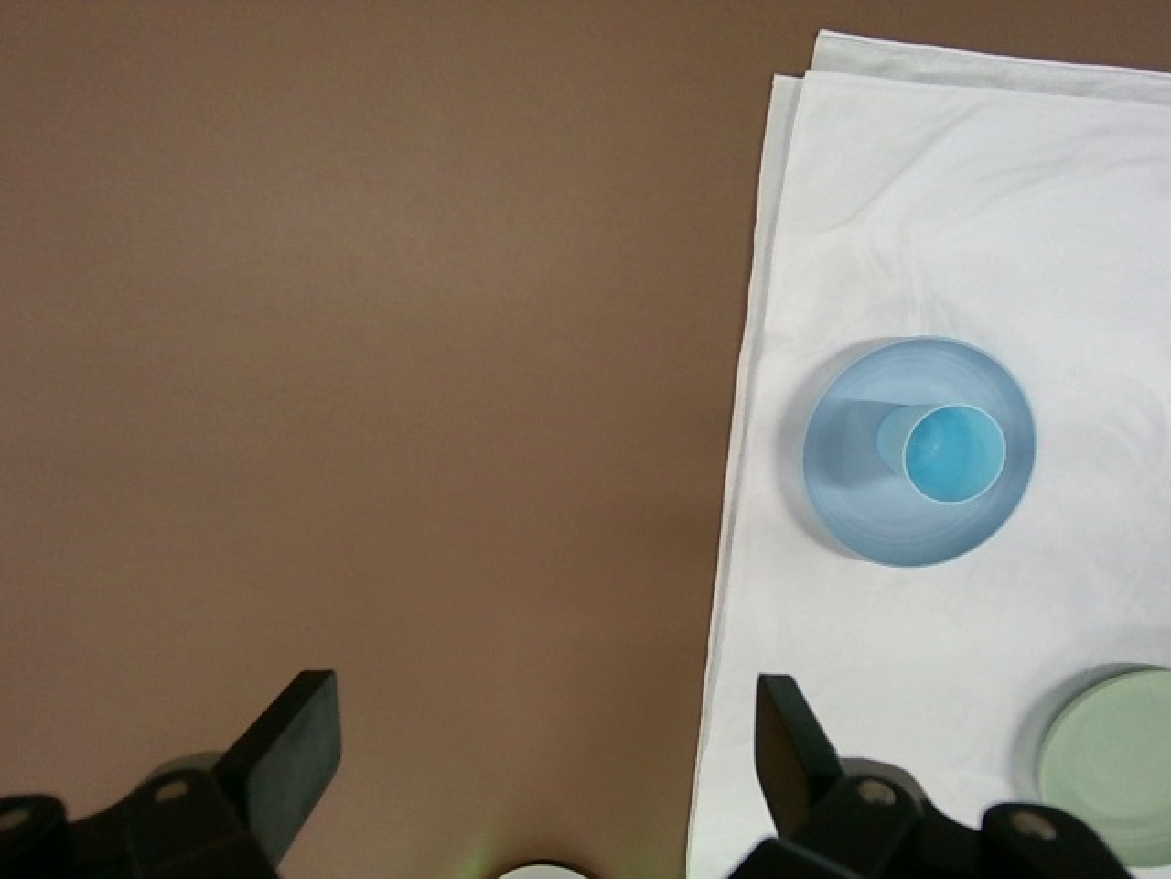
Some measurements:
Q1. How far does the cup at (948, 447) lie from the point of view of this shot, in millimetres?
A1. about 577 millimetres

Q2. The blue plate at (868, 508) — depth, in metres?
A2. about 0.618 metres

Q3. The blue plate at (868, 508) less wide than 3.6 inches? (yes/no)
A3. no

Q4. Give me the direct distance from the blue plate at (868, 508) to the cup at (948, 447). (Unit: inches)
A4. about 3.3 inches

